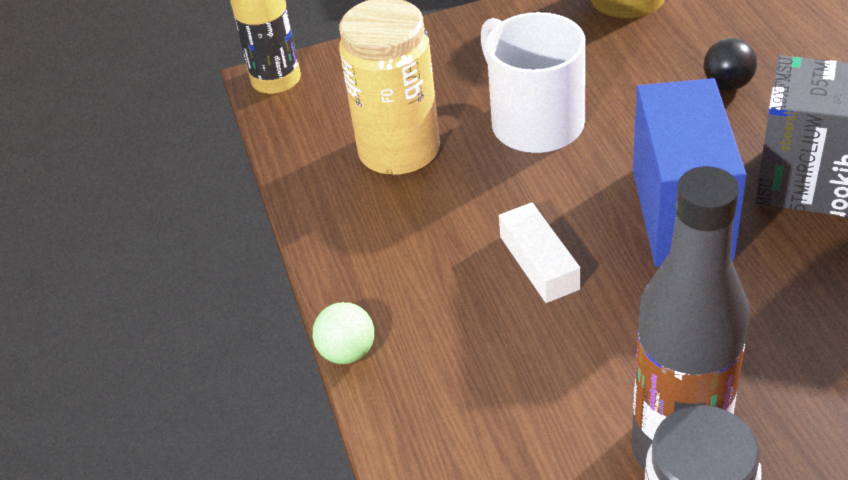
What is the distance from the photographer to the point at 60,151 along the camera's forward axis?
2.008 m

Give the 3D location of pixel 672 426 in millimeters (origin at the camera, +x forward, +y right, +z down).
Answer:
(640, 136, 102)

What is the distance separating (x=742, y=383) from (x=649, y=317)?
0.171 metres

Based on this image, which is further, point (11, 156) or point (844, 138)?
point (11, 156)

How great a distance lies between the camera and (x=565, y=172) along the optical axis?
36.95 inches

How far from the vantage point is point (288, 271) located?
2.930 feet

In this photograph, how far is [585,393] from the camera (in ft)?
2.583

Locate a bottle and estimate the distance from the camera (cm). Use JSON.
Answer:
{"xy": [691, 311], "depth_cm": 62.3}

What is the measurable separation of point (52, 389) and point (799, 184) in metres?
1.146

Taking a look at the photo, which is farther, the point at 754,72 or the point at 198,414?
the point at 198,414

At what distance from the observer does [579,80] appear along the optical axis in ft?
3.042

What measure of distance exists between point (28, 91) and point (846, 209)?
1655 mm

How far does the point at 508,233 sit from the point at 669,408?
0.234m

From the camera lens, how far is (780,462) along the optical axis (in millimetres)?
737

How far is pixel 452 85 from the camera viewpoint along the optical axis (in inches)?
40.50

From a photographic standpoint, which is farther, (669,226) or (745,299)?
(669,226)

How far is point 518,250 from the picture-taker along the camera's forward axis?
34.00 inches

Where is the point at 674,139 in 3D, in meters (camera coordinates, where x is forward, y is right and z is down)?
(0.825, 0.177, -0.071)

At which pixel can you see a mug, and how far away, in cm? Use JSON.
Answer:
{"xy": [535, 95], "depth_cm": 91.5}
